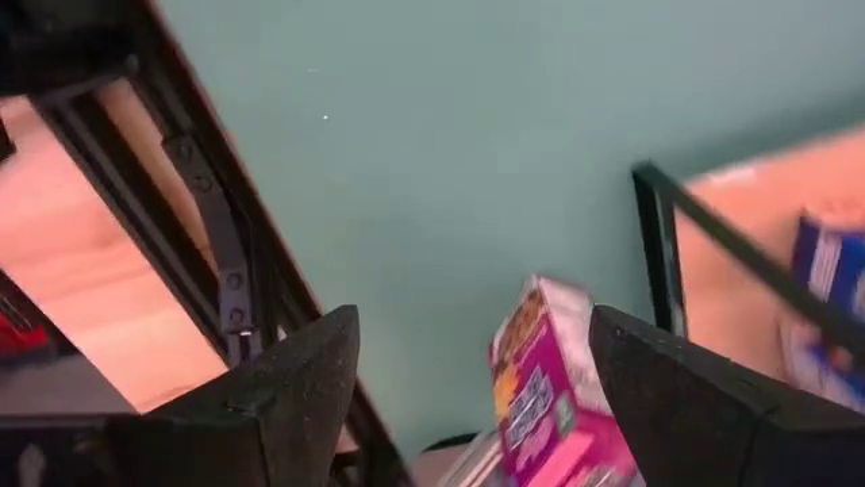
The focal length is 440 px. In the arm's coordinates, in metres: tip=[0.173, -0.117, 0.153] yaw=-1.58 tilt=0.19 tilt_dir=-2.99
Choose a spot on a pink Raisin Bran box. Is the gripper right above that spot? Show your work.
Pink Raisin Bran box: at (560, 434)
Going straight down, the gripper lands at: (446, 136)
Error right in the picture ≈ 0.049 m
Error up in the picture ≈ -0.111 m
Picture right, in the arm's axes = (cos(yaw), sin(yaw)) = (cos(-1.58), sin(-1.58)) = (-0.009, -1.000)
Picture up, in the arm's axes = (-sin(yaw), cos(yaw)) = (1.000, -0.009)
Move = error right · picture right + error up · picture up = 0.049 · (-0.009, -1.000) + (-0.111) · (1.000, -0.009) = (-0.111, -0.048) m
Goal = tip + move = (0.173, -0.117) + (-0.111, -0.048) = (0.062, -0.165) m
Length of the move = √((-0.111)² + (-0.048)²) = 0.121 m
Lined up (within 0.02 m)? 0.121 ≥ 0.02, so no
